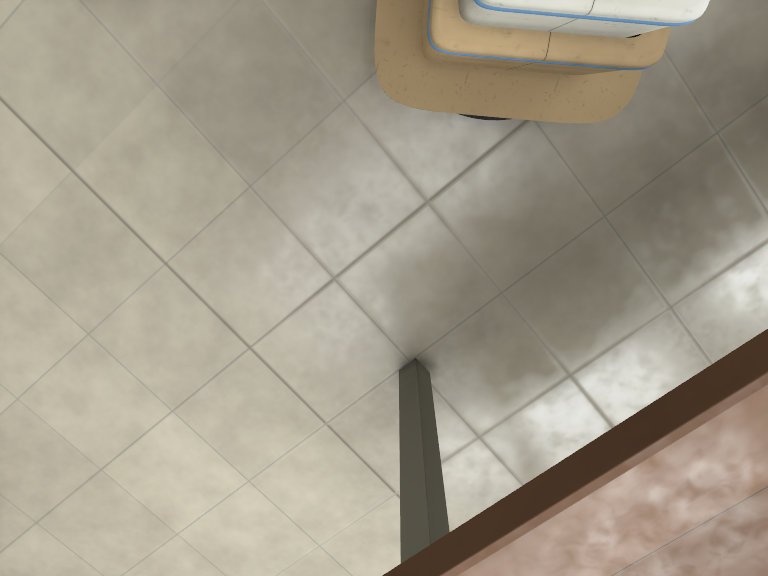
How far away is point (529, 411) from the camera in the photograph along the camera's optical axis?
149.1 cm

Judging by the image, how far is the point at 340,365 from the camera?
4.784 ft

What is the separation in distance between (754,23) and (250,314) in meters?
1.321

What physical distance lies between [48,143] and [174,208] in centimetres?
31.7

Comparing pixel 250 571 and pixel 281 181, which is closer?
pixel 281 181

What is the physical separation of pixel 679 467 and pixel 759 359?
0.148 metres

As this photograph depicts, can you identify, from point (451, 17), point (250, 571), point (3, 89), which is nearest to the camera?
point (451, 17)

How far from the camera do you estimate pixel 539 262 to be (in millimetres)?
1356

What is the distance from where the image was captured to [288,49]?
121.1 centimetres

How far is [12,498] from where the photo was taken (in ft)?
5.321

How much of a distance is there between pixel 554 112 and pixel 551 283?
0.464 m

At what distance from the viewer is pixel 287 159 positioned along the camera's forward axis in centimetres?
128.8

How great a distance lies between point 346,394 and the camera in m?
1.486

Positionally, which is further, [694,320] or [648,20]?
[694,320]

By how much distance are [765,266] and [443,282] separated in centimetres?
78.6

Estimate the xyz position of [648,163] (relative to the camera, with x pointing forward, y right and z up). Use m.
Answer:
(1.273, 0.612, 0.288)

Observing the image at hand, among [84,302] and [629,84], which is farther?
[84,302]

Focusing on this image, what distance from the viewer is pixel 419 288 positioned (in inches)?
54.49

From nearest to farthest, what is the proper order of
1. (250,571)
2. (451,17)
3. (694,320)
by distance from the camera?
(451,17), (694,320), (250,571)

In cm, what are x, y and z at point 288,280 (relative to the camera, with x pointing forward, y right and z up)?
(138.4, -24.0, 1.9)

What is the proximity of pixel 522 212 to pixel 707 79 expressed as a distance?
0.484m

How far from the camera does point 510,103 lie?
1.050m

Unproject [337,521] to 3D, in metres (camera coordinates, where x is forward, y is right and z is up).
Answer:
(1.624, -0.137, -0.689)
